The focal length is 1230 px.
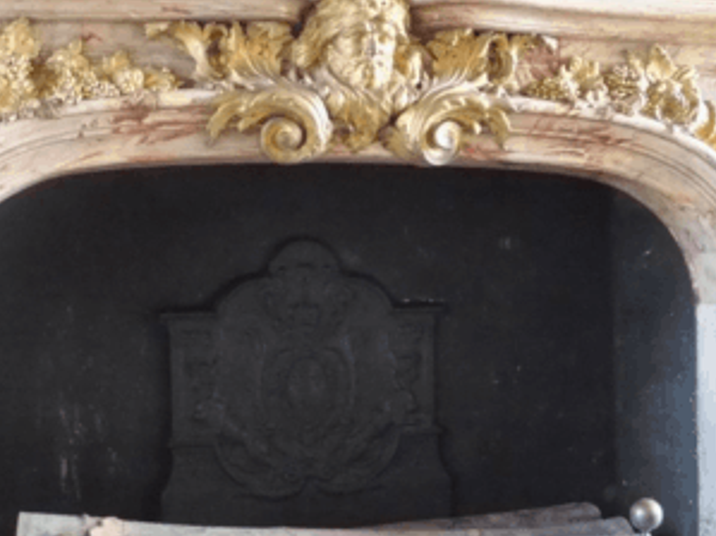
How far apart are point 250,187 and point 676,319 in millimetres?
1584

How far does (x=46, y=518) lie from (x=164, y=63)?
1.52 m

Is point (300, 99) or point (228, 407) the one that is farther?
point (228, 407)

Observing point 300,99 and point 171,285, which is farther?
point 171,285

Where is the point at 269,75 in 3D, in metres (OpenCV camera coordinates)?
(-0.25, -0.54, 3.44)

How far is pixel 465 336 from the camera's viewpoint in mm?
4663

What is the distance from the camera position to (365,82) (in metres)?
3.45

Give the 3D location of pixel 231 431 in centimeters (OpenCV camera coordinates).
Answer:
(-46, 59, 440)

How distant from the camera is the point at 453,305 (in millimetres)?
4662

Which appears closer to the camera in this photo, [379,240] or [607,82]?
[607,82]

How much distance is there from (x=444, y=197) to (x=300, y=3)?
1445mm

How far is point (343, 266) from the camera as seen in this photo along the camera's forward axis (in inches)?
179

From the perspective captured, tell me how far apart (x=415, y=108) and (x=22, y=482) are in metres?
1.98

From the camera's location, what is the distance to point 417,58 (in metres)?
3.53

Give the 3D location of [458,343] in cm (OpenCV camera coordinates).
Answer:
(38, 28, 465)

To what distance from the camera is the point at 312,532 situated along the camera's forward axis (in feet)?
13.4

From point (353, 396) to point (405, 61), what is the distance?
4.75 feet

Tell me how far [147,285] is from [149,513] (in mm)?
816

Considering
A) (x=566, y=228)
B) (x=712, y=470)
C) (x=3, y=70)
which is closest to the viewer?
(x=3, y=70)

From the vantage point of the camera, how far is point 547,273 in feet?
15.6

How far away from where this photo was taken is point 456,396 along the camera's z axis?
4631 millimetres

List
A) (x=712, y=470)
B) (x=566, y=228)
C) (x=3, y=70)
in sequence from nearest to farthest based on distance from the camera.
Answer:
1. (x=3, y=70)
2. (x=712, y=470)
3. (x=566, y=228)

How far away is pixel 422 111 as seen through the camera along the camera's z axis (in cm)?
354
